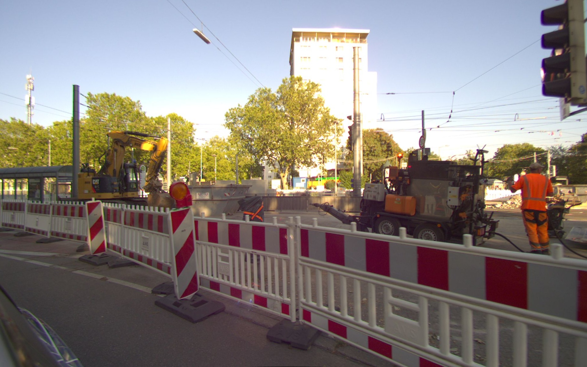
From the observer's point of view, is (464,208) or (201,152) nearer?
(464,208)

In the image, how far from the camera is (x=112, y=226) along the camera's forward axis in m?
6.08

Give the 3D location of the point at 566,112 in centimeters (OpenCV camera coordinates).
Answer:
(344, -84, 379)

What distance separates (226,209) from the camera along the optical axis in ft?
48.5

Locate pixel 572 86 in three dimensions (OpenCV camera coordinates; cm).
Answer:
(286, -95, 308)

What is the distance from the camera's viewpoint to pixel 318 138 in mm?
48019

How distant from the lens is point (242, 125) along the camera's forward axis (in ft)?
139

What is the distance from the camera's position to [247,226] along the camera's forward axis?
35.7 feet

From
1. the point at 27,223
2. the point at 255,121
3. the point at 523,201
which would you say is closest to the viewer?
the point at 523,201

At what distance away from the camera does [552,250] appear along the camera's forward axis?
578 cm

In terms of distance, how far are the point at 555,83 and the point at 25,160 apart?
81.0m

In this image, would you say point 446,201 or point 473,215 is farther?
point 446,201

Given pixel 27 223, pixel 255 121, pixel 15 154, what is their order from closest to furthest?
pixel 27 223 < pixel 255 121 < pixel 15 154

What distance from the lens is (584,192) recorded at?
21971 millimetres

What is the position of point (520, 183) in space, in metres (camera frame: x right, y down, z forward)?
(4.57, 0.03, 6.01)

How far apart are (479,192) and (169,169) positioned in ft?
93.8

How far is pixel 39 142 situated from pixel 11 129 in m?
5.09

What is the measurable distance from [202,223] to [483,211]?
31.4 feet

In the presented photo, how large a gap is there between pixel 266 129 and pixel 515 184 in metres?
37.1

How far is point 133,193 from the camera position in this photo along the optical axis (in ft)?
57.3

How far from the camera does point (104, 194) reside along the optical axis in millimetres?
15640

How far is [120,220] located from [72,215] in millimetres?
3052

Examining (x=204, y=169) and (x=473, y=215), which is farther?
(x=204, y=169)
